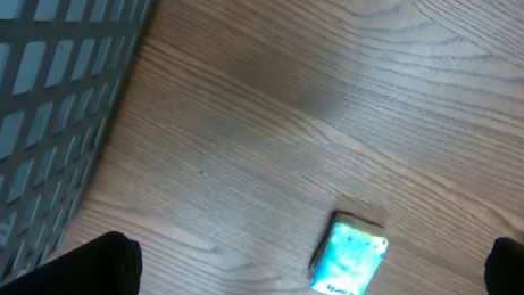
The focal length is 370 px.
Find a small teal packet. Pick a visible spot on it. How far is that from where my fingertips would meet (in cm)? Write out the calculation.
Where the fingertips would meet: pixel (306, 254), depth: about 9.5 cm
Small teal packet: pixel (349, 257), depth: about 33.8 cm
Forward = object depth - fingertip depth = 33.8 - 9.5 = 24.3 cm
Right of the fingertips: about 3.7 cm
Down from the fingertips: about 8.9 cm
Straight-line distance = sqrt(forward^2 + right^2 + down^2) = sqrt(24.3^2 + 3.7^2 + 8.9^2) = 26.1 cm
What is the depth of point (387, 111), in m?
0.336
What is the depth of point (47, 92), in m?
0.190
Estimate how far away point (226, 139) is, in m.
0.343
